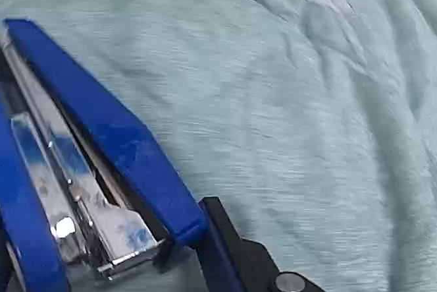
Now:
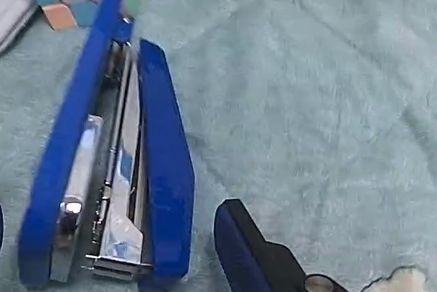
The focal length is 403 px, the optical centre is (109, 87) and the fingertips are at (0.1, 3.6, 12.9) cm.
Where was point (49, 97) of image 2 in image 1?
out of view
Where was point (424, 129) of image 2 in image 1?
[181, 153]
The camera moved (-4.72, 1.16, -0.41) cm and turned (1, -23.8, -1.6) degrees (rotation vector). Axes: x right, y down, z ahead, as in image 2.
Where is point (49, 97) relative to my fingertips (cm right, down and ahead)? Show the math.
Same point in image 1: out of view, so can't triangulate
Estimated depth ~ 21.1 cm
Right of the camera = (x - centre x) * depth / focal length = (49 - 109) * 21.1 / 403 = -3.1 cm
Down from the camera = (y - centre y) * depth / focal length = (97 - 87) * 21.1 / 403 = 0.5 cm
Offset = (right, down, depth) - fingertips = (-3.1, 0.5, 21.1) - (0.1, 3.6, 12.9) = (-3.2, -3.1, 8.2) cm
Between the fingers? no
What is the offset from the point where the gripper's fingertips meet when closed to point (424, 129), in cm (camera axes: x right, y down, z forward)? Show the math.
Same point in image 1: (181, 153)
Lens distortion: too large to triangulate
Estimated depth ~ 13.1 cm
Right of the camera ~ 13.3 cm
Down from the camera ~ 1.8 cm
Offset = (right, down, depth) - fingertips = (13.3, 1.8, 13.1) - (0.1, 3.6, 12.9) = (13.2, -1.8, 0.2) cm
Between the fingers? no
